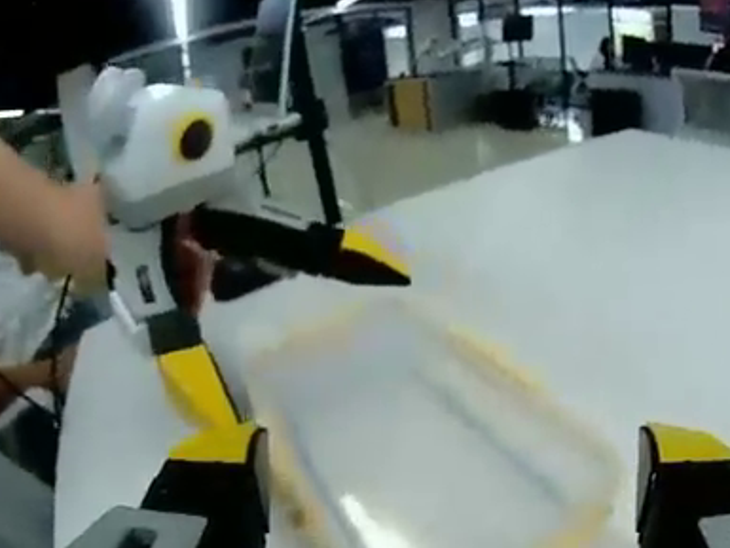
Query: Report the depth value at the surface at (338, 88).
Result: Estimated at 4.790 m.
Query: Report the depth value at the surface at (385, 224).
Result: Estimated at 0.539 m.
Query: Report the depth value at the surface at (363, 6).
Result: Estimated at 4.366 m.
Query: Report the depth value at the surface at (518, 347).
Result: Estimated at 0.278 m.
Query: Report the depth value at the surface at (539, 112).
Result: Estimated at 4.053 m.
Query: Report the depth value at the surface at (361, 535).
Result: Estimated at 0.182 m.
